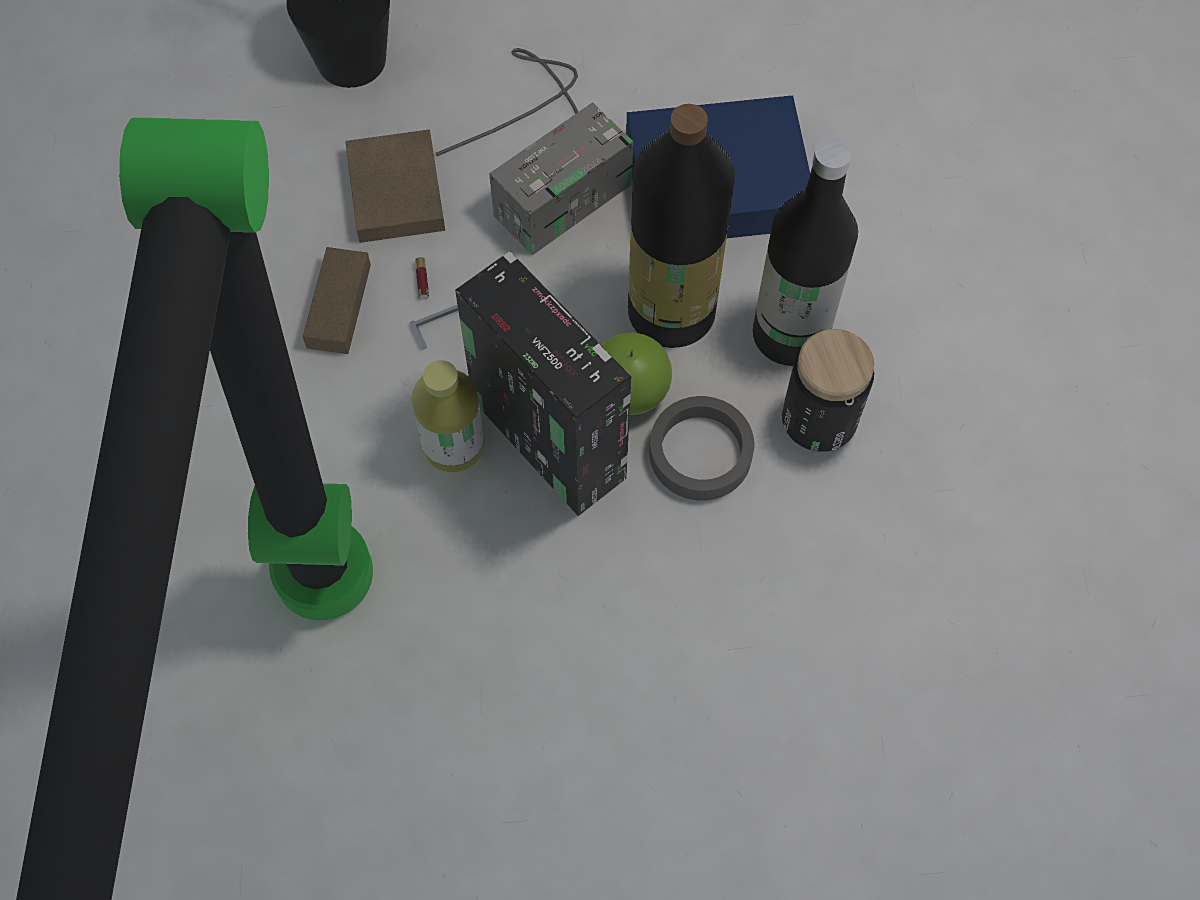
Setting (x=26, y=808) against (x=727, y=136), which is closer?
(x=26, y=808)

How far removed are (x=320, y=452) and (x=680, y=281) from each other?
0.38 m

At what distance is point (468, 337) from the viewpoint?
138.1cm

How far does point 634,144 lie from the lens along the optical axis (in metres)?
1.58

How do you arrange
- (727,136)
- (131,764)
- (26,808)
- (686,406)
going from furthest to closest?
(727,136), (686,406), (26,808), (131,764)

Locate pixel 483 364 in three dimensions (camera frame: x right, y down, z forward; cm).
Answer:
(-10.4, -7.6, 139.7)

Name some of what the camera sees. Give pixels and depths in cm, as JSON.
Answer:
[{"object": "bottle", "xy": [807, 258], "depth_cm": 135.7}]

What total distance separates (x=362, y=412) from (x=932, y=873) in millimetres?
672

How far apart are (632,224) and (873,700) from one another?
476 mm

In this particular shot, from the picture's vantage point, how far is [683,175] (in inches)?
51.30

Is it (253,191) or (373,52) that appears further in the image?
(373,52)

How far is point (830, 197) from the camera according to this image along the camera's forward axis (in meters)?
1.30

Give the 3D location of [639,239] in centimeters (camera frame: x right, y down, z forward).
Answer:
(3.5, -18.8, 139.6)

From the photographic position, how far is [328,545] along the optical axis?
1.29m

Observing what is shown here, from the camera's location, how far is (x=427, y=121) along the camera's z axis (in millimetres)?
1650

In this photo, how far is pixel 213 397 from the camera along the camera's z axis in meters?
1.51

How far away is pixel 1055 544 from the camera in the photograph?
145.3 centimetres

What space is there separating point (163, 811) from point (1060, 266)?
100.4cm
